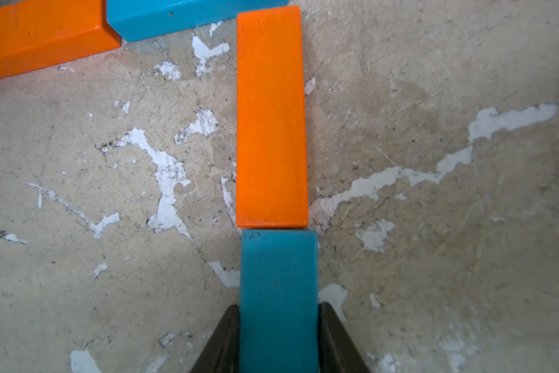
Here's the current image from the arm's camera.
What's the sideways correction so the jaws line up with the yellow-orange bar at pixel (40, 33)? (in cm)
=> 12.3 left
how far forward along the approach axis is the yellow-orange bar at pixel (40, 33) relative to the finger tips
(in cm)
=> 7.7
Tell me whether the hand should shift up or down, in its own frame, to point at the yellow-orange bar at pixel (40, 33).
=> up
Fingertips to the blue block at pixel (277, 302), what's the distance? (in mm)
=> 13
